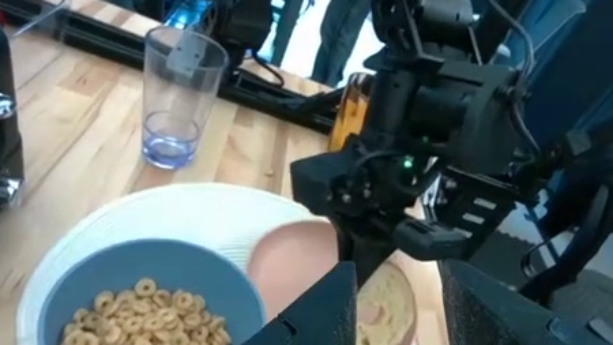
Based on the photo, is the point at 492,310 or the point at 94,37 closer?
the point at 492,310

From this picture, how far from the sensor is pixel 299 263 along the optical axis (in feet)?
1.65

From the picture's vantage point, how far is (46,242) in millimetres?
431

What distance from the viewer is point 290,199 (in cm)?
60.3

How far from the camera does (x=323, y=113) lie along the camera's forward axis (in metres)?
0.78

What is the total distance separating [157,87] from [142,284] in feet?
0.72

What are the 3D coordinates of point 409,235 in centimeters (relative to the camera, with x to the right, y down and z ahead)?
(8.1, 4.9, 33.7)

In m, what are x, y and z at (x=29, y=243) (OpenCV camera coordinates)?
(-0.248, 0.065, 0.424)

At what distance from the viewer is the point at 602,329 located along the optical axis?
3.549 ft

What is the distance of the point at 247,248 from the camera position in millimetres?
505

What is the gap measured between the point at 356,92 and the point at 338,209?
276 mm

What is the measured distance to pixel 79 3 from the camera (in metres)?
0.80

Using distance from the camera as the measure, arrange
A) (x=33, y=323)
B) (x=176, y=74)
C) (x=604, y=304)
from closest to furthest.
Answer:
1. (x=33, y=323)
2. (x=176, y=74)
3. (x=604, y=304)

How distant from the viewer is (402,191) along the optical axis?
1.138ft

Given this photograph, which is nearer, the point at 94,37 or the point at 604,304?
the point at 94,37

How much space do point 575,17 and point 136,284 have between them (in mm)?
3051

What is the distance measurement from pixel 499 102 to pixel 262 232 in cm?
32.2

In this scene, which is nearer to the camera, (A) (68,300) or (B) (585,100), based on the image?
(A) (68,300)

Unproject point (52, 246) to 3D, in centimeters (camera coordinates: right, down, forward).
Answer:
(-23.0, 6.8, 42.8)

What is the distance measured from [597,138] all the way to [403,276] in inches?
18.95

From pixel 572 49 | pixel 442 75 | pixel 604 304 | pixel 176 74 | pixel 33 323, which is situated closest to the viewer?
pixel 442 75

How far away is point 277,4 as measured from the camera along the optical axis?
65.0 centimetres

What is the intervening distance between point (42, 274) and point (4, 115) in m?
0.14
